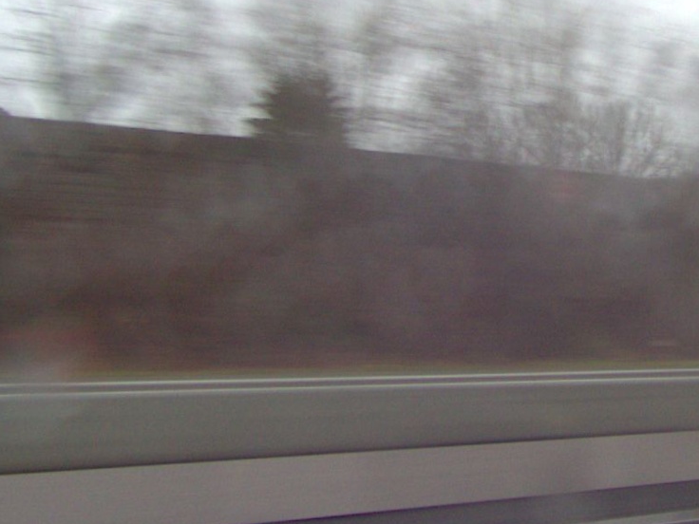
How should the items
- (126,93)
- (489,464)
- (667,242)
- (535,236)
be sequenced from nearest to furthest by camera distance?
(489,464) → (535,236) → (126,93) → (667,242)

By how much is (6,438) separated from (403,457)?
3.31 feet

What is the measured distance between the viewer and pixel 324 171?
24.5 m

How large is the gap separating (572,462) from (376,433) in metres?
0.64

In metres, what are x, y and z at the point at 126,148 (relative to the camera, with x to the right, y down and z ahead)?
(-5.34, -2.65, 24.21)

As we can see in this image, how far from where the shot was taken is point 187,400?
2420 millimetres

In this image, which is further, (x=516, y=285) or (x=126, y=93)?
(x=126, y=93)

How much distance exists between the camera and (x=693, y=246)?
2734 centimetres

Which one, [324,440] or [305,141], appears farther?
[305,141]

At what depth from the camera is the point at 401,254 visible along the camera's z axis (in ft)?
83.9

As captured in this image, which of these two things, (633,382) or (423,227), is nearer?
(633,382)

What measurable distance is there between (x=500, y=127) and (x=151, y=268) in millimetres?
9892

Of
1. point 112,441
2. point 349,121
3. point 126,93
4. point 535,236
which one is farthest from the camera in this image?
point 126,93

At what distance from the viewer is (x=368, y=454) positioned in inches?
102

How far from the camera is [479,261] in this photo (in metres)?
26.1

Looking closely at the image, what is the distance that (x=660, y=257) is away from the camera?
25923 mm

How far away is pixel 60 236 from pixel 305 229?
23.2 ft

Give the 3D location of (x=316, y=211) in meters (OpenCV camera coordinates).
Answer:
(-0.75, -1.23, 24.23)

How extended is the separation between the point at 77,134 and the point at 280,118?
4882mm

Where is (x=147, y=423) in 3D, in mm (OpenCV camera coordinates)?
(-488, 386, 2383)

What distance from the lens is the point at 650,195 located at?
2560cm

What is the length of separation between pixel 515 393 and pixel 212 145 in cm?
2268

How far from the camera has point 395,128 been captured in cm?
2211
